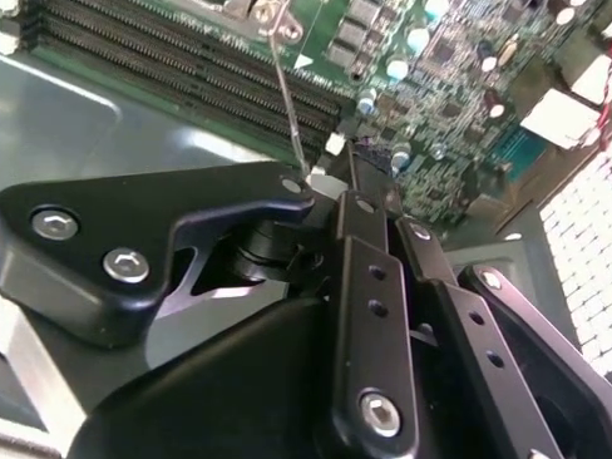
Checking point (330, 299) against point (272, 439), the farther from the camera turns out to be point (330, 299).
Checking point (363, 149) against point (452, 173), the farther from the camera turns out to be point (452, 173).
Checking point (211, 370) against point (340, 119), the farther from the camera turns out to be point (340, 119).
Looking through the camera, point (80, 379) is about 2.7 inches away.
Measured in 3D, the distance from point (80, 379) to point (452, 173) is 7.8 inches.
